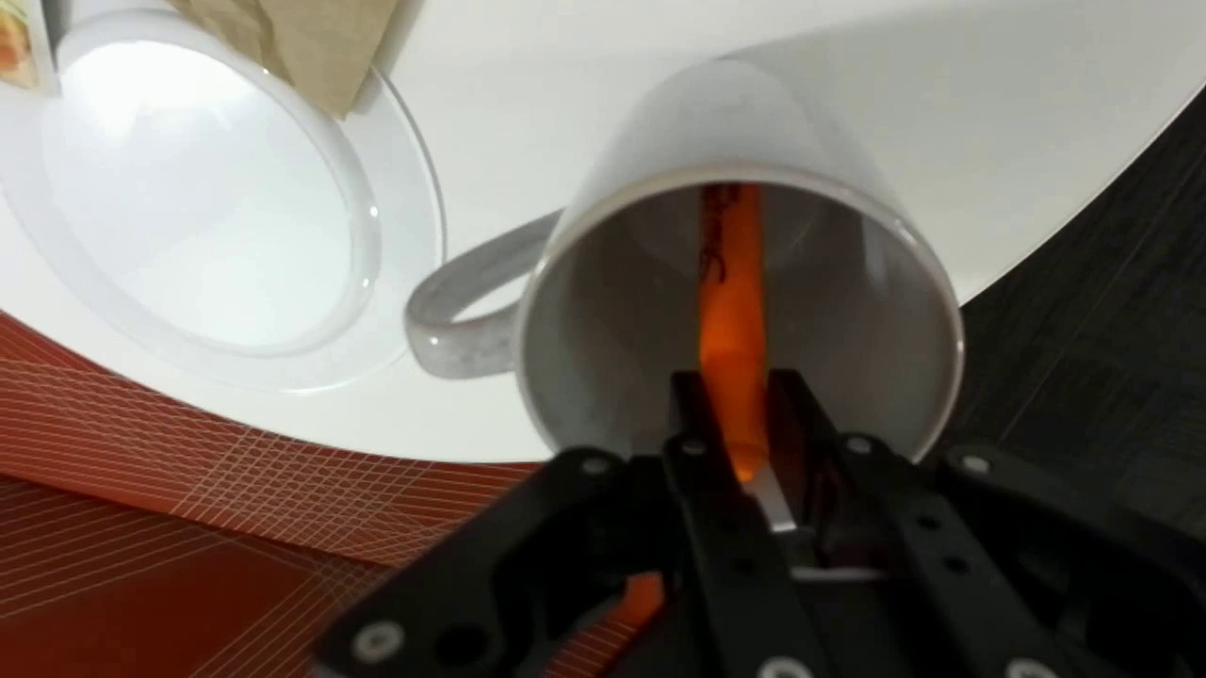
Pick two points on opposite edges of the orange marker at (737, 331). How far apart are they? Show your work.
Real size ≈ 1.5 cm
Edge pixels: (700, 333), (764, 331)
Apparent size = sqrt((764 - 700)^2 + (333 - 331)^2) = 64 px
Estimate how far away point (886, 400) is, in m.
0.17
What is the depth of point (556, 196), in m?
0.25
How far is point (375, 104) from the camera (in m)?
0.23
